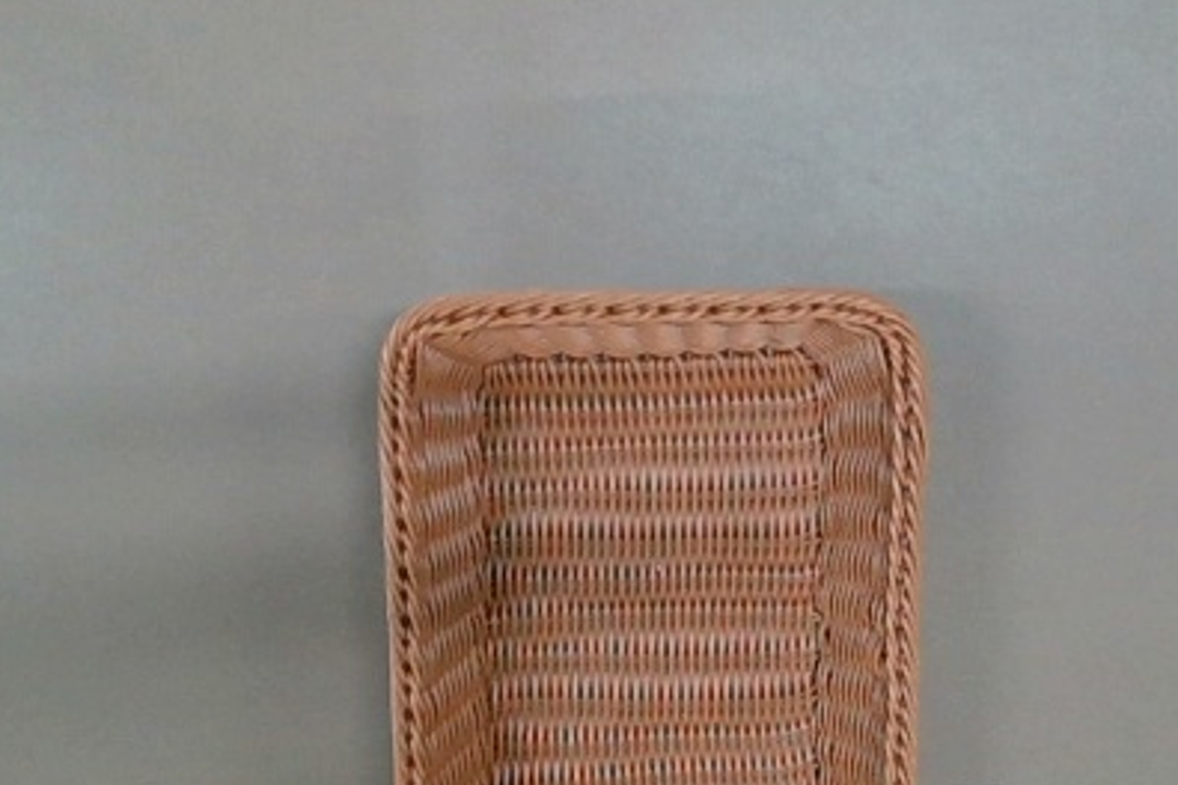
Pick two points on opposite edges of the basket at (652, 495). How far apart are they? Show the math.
Real size ≈ 23.7 cm
Opposite edges: (393, 648), (913, 642)
Size in the image = √((913 - 393)² + (648 - 642)²) = 520 px
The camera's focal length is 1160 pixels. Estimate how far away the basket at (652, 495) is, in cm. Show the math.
Distance from the camera = focal length · real size / size in the image = 1160 · 23.7 / 520 = 52.9 cm
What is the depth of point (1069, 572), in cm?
58.2
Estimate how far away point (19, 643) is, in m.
0.573
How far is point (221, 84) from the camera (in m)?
0.542
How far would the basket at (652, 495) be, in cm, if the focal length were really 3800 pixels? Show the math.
Distance from the camera = focal length · real size / size in the image = 3800 · 23.7 / 520 = 173.2 cm
